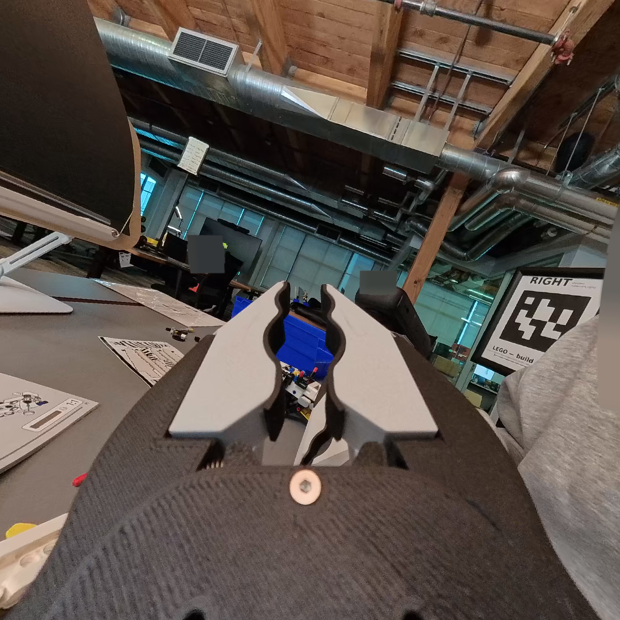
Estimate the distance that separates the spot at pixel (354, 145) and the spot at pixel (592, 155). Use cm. Around 231.2 centimeters, point to point.
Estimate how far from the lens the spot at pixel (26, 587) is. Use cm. The spot at pixel (26, 587) sits about 10.3 centimeters away.
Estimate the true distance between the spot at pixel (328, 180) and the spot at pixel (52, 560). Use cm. Roughly 543.0 centimeters.
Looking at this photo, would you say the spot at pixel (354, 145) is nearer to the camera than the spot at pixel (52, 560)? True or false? false
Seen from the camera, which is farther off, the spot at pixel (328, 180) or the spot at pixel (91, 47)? That would be the spot at pixel (328, 180).
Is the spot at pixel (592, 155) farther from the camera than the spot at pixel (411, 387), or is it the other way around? The more distant is the spot at pixel (592, 155).
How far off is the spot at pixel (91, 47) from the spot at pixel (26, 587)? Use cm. Just about 63.9 centimeters.
